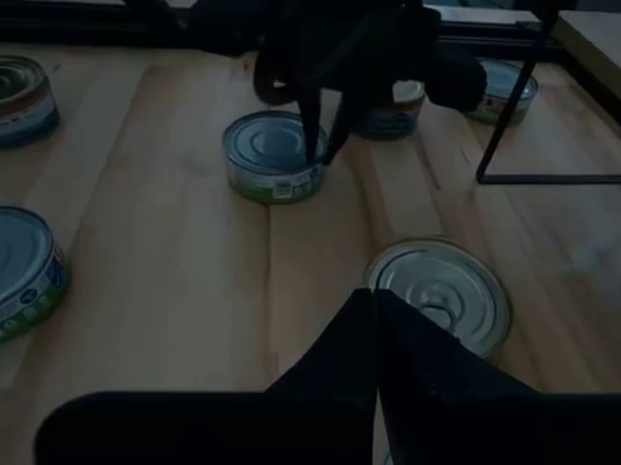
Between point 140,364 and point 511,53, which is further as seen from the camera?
point 511,53

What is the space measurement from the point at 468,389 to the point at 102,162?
1.203 feet

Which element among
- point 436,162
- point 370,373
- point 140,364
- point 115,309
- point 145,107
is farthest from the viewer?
point 145,107

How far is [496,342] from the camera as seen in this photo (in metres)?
0.217

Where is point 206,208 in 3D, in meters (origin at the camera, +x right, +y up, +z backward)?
(-0.079, 0.018, -0.327)

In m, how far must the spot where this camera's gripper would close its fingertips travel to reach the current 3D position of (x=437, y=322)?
0.127

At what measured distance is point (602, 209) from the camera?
0.345 m

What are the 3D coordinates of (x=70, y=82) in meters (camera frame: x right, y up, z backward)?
(-0.244, 0.153, -0.440)

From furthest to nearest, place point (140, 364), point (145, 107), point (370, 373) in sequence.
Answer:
point (145, 107) > point (140, 364) > point (370, 373)

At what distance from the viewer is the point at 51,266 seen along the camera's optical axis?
0.256 meters

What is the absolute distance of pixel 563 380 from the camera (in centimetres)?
24.3

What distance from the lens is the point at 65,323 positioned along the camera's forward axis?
25.8cm

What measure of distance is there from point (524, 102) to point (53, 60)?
50.0cm

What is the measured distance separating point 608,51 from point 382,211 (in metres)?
0.176

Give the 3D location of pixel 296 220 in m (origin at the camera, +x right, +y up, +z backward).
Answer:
(-0.010, 0.009, -0.323)

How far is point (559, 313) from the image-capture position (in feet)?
0.901

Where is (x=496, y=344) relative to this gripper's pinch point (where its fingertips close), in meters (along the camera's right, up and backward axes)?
(0.082, -0.040, -0.109)

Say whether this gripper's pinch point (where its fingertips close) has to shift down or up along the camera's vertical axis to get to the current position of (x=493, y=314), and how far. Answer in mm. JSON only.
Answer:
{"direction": "down", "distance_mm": 26}

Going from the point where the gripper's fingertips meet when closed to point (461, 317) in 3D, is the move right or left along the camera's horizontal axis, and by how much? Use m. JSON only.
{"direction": "right", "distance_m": 0.065}

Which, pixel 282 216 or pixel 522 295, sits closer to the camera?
pixel 522 295

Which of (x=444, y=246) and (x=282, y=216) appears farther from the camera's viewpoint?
(x=282, y=216)

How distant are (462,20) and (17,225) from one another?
0.593 metres

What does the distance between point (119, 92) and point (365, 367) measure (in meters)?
0.448

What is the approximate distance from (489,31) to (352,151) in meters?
0.325

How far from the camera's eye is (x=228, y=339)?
0.255 metres

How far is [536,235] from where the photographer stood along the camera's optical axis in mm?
322

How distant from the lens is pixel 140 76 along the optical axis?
45.3cm
